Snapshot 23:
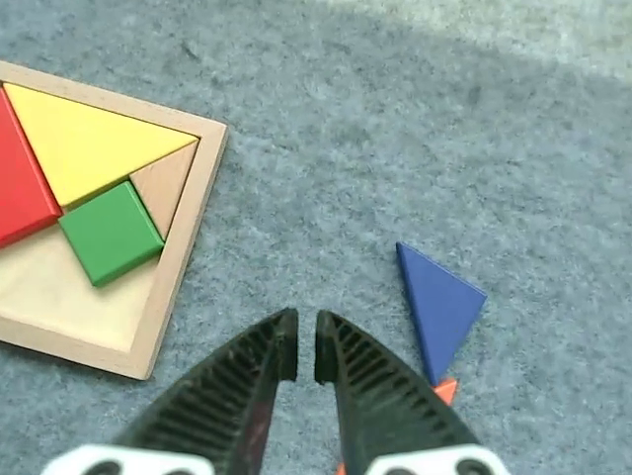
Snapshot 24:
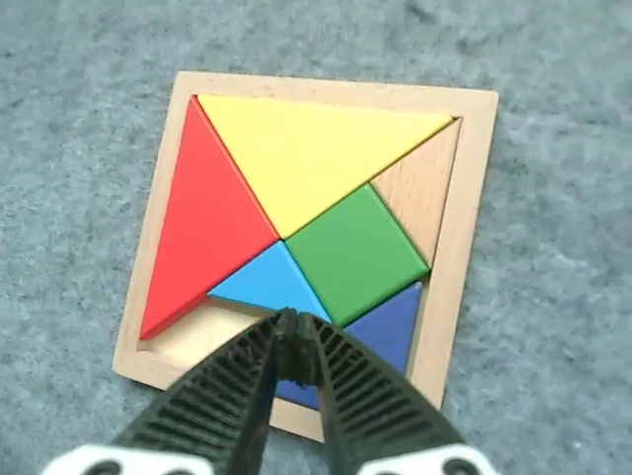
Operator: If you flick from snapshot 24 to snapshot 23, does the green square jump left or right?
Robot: left
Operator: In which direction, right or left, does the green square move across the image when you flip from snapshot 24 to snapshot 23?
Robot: left
